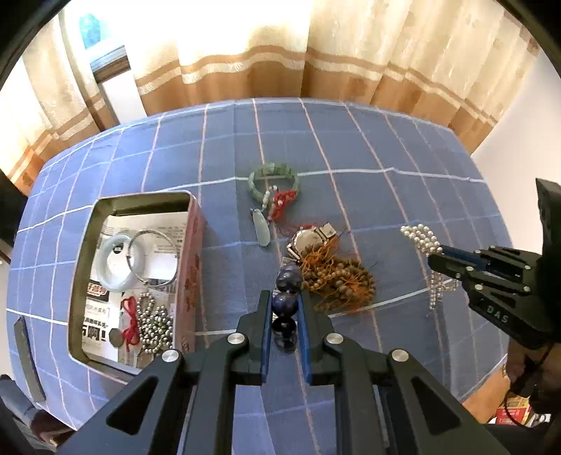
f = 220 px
Operator: camera to the surface at (385,268) distance pls
a) 23.5 centimetres
b) 57.3 centimetres
c) 36.7 centimetres
Robot: a
Operator: camera to the surface at (343,326) distance pls
a) 20.7 centimetres
b) 32.8 centimetres
Robot: a
Operator: camera to the surface at (387,371) distance pls
a) 3.1 centimetres
b) 4.4 centimetres
c) 6.2 centimetres
Robot: c
Operator: camera to the surface at (188,275) distance pls
a) 36.6 centimetres
b) 18.8 centimetres
c) 138.7 centimetres
d) 71.3 centimetres
Robot: b
Operator: camera to the surface at (369,175) distance pls
a) 60.3 centimetres
b) 14.0 centimetres
c) 6.8 centimetres
d) 29.1 centimetres
Robot: d
